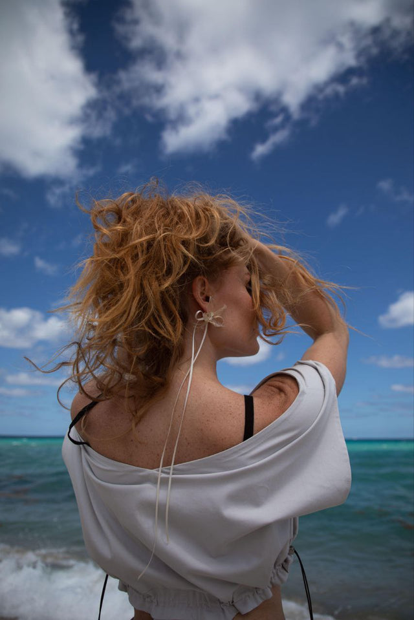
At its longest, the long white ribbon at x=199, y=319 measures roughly 455 mm.
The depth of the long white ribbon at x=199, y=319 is 850 mm.
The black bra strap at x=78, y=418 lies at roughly 898 mm from the camera.
